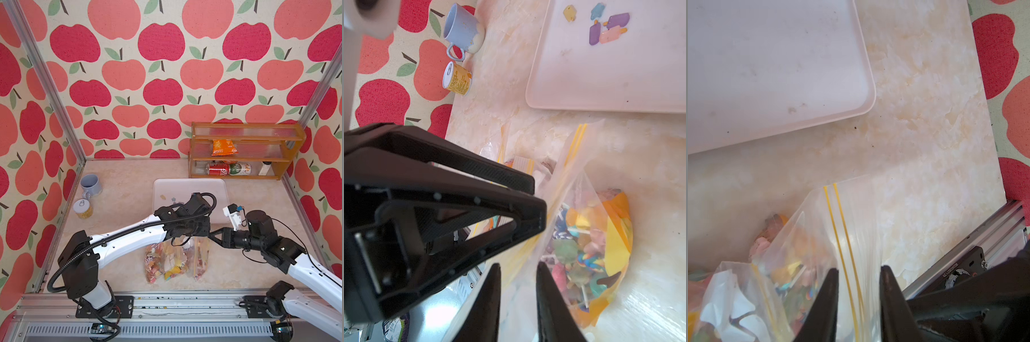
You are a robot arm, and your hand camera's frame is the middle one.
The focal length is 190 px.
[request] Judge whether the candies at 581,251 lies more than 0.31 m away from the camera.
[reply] no
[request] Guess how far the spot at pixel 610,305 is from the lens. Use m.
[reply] 0.215 m
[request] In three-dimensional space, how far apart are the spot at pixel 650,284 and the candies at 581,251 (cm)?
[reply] 7.8 cm
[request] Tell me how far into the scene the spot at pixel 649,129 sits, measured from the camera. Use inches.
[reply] 8.2 in
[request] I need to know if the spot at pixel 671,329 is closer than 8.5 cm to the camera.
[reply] no
